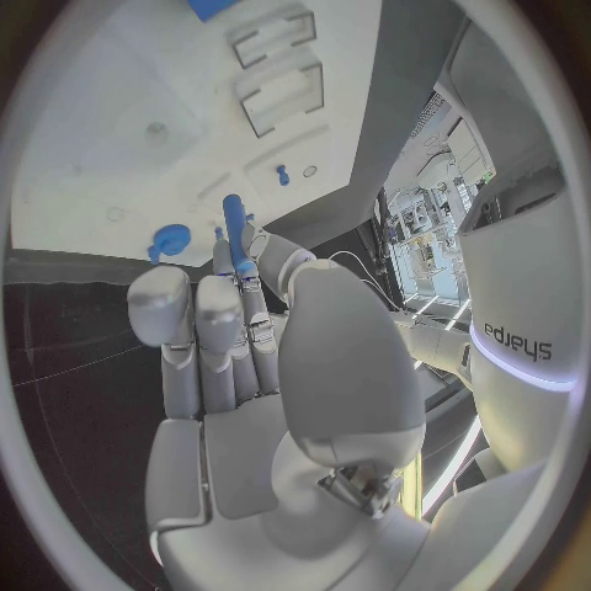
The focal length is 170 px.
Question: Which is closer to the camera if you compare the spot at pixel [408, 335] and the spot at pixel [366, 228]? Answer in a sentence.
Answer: Between the spot at pixel [366, 228] and the spot at pixel [408, 335], the nearer to the camera turns out to be the spot at pixel [408, 335].

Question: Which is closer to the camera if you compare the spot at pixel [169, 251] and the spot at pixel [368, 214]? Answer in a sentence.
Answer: Between the spot at pixel [368, 214] and the spot at pixel [169, 251], the nearer to the camera turns out to be the spot at pixel [169, 251].

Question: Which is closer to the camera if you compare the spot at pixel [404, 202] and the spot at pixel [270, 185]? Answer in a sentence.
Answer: Between the spot at pixel [270, 185] and the spot at pixel [404, 202], the nearer to the camera turns out to be the spot at pixel [270, 185].

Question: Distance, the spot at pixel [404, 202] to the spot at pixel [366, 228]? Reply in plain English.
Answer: Straight-line distance, the spot at pixel [404, 202] to the spot at pixel [366, 228]: 2786 mm.

